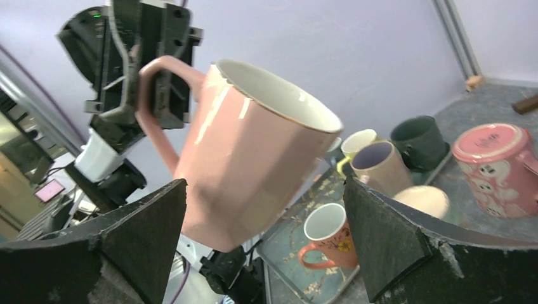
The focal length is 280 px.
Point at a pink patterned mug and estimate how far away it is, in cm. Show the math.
Location: (492, 149)
Opposite edges: (485, 125), (515, 217)
Apparent size = √((515 - 485)² + (217 - 125)²) = 97 px
Physical size ≈ 13.8 cm
Depth = focal length · physical size / apparent size = 280 · 13.8 / 97 = 39.8 cm
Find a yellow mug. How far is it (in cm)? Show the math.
Location: (363, 137)
Opposite edges: (336, 168), (371, 129)
Apparent size = √((371 - 336)² + (168 - 129)²) = 52 px
Physical size ≈ 11.8 cm
Depth = focal length · physical size / apparent size = 280 · 11.8 / 52 = 63.5 cm
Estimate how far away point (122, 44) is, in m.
0.179
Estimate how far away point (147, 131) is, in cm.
17.0
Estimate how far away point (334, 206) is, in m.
0.492
